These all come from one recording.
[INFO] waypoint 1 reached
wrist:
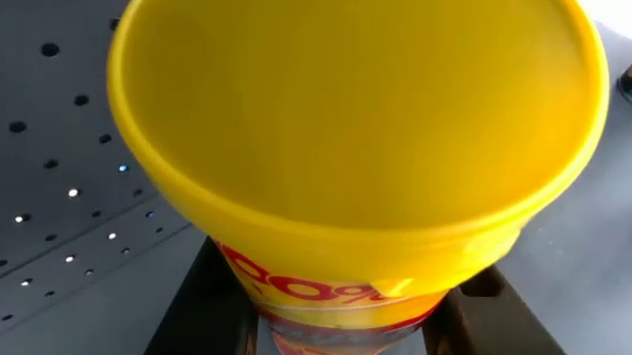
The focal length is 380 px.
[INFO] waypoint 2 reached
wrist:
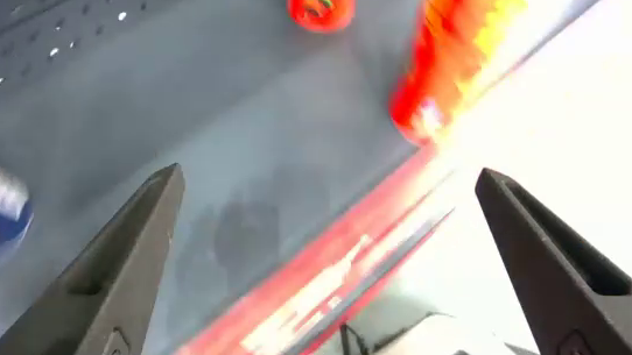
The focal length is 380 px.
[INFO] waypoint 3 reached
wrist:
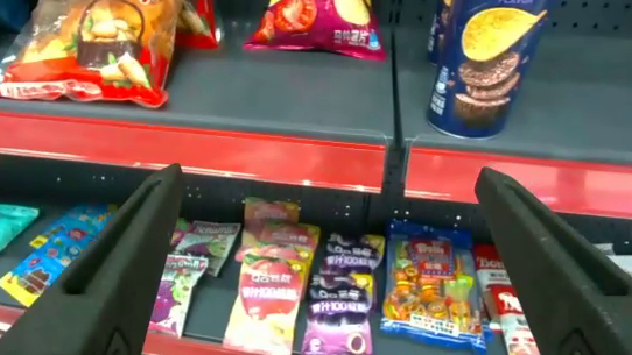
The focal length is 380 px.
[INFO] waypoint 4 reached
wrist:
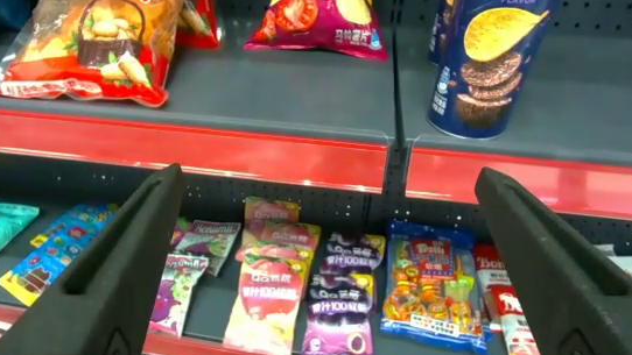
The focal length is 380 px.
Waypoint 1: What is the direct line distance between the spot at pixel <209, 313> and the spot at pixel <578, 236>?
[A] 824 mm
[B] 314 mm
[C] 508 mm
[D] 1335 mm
[B] 314 mm
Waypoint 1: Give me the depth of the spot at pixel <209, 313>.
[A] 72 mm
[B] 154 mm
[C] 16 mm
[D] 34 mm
[A] 72 mm
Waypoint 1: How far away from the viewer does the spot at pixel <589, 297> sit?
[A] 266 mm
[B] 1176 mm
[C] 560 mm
[A] 266 mm
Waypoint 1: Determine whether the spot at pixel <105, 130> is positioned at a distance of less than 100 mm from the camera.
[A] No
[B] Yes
[A] No
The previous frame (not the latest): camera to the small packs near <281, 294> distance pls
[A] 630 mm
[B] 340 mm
[A] 630 mm
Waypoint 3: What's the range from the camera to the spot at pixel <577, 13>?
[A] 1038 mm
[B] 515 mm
[B] 515 mm
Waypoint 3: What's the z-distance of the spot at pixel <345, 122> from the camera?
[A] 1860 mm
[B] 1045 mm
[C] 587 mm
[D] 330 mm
[D] 330 mm
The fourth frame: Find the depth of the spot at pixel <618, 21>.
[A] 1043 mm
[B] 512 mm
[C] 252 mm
[B] 512 mm
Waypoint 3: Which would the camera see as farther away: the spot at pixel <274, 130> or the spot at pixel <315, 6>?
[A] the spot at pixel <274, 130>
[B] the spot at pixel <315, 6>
[B] the spot at pixel <315, 6>
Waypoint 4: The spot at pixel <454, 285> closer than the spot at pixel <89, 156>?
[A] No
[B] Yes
[A] No
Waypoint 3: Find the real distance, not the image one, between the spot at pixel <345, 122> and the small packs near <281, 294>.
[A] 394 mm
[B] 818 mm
[A] 394 mm
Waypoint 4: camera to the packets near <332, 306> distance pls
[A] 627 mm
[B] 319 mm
[A] 627 mm
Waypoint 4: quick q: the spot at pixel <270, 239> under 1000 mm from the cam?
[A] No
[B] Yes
[B] Yes
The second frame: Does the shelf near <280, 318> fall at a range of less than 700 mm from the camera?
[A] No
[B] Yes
[B] Yes
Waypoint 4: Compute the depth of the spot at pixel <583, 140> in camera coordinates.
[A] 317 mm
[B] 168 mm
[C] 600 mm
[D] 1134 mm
[A] 317 mm
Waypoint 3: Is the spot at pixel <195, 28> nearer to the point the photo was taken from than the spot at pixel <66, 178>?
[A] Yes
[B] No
[A] Yes
